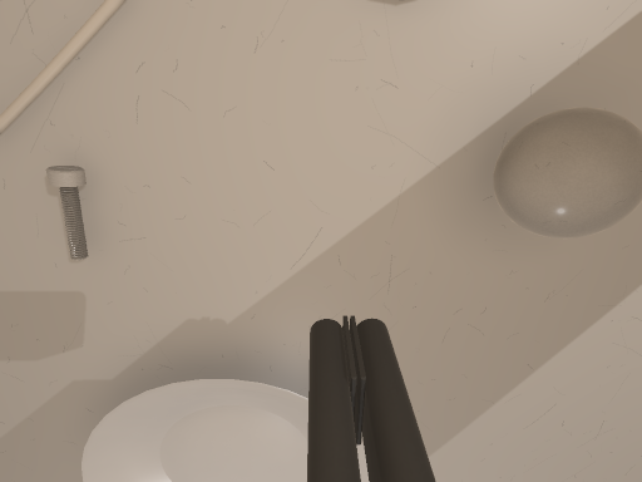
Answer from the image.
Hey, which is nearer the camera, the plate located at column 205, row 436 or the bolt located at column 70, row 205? Going with the bolt.
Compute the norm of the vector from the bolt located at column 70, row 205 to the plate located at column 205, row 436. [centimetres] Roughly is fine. It's about 18 centimetres.
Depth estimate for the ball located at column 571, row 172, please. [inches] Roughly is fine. Estimated at 5 inches.
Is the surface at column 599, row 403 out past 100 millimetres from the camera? yep
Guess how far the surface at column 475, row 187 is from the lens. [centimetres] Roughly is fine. Around 18 centimetres.
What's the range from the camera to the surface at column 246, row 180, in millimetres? The surface at column 246, row 180 sits about 174 millimetres away.
